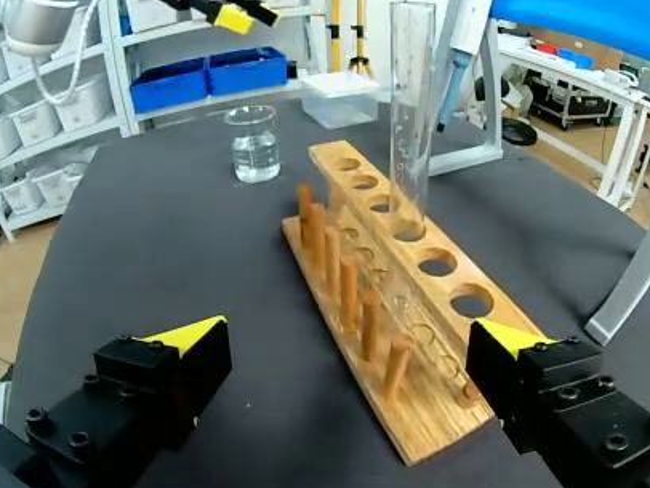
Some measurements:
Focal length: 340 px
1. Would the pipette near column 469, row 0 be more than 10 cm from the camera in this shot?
yes
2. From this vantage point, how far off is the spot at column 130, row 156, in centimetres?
About 52 cm.
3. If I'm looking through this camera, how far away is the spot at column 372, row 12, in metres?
About 2.02 m.
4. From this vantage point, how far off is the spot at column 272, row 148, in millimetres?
About 398 mm from the camera.
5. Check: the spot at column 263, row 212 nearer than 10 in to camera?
no
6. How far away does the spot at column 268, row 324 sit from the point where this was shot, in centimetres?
25 cm.
